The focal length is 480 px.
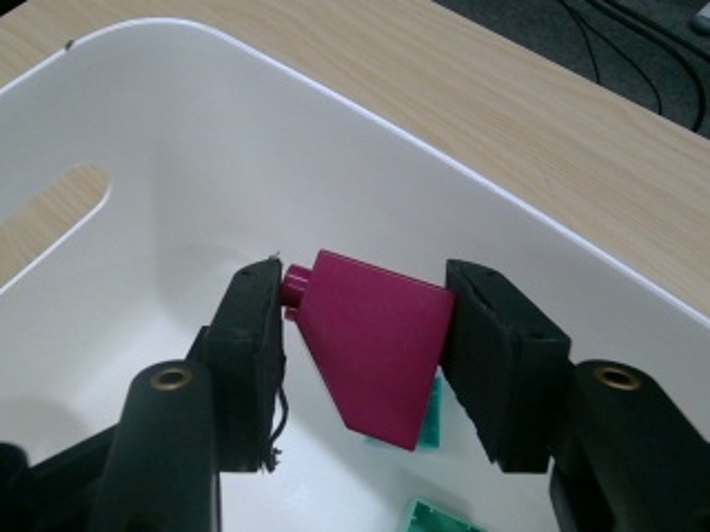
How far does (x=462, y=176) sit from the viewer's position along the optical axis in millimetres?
128

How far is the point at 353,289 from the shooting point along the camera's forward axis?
9.2 cm

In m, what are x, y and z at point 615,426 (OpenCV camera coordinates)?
(0.031, 0.019, 0.060)

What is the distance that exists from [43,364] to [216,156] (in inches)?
4.90

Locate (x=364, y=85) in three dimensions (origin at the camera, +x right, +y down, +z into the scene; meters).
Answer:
(0.006, -0.128, 0.341)

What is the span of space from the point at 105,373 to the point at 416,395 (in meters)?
0.202

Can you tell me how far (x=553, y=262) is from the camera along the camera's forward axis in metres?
0.130

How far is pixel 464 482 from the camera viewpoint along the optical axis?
22.8 centimetres

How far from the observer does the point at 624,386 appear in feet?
0.225

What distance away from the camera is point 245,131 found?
176mm

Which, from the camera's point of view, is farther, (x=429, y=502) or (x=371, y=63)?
(x=371, y=63)

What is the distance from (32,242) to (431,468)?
0.847 ft

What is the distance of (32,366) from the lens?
203mm

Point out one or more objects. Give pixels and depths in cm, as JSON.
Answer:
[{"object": "white plastic bin", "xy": [185, 134], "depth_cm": 18.6}, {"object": "magenta sloped plastic brick", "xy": [373, 344], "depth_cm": 9.2}]

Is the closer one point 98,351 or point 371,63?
point 98,351

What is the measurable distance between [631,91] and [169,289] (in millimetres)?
1348

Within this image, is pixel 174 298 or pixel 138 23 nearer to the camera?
pixel 138 23

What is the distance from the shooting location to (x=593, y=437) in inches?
2.46
